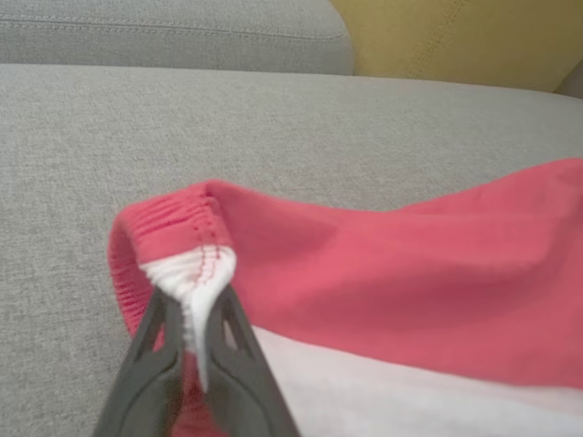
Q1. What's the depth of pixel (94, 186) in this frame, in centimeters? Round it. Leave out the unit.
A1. 19

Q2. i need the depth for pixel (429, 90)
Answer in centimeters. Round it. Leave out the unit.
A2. 43

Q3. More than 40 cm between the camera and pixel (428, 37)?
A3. Yep

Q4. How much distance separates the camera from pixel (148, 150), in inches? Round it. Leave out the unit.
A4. 9

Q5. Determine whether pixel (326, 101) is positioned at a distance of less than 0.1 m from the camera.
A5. Nope

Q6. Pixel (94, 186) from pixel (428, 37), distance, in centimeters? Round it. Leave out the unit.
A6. 50

